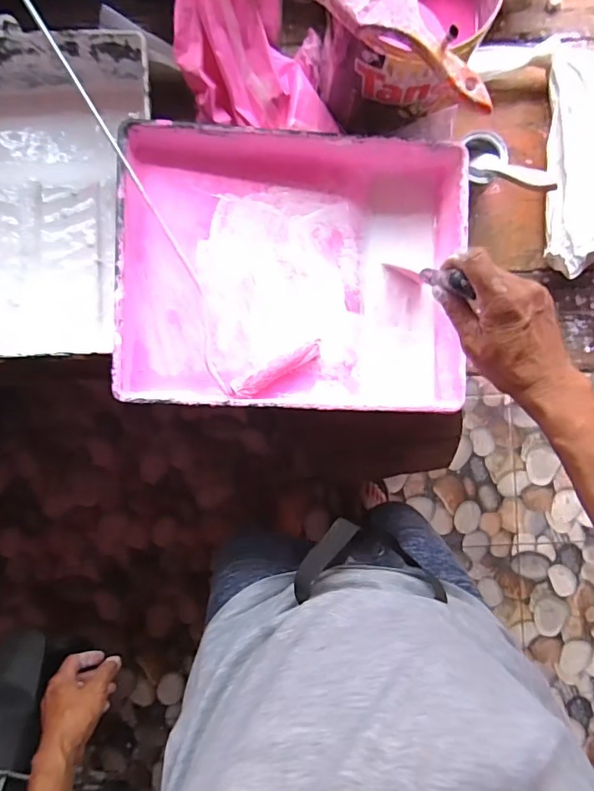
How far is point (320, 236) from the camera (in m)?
0.481
